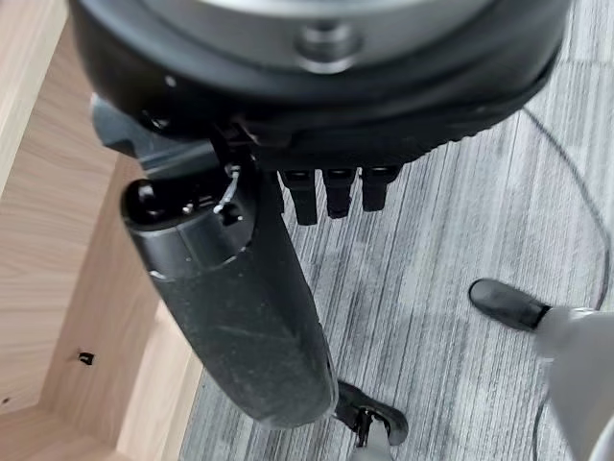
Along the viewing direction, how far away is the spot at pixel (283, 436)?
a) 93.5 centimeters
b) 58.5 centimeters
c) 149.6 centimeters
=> b)
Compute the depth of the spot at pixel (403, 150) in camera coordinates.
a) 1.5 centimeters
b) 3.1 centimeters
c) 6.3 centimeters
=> c)
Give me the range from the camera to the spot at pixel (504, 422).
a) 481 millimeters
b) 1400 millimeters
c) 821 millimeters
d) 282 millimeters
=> a)
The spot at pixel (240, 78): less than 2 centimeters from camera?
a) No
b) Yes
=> a)
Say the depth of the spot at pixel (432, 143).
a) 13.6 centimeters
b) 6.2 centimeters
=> b)
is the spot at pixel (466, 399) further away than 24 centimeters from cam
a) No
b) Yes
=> b)
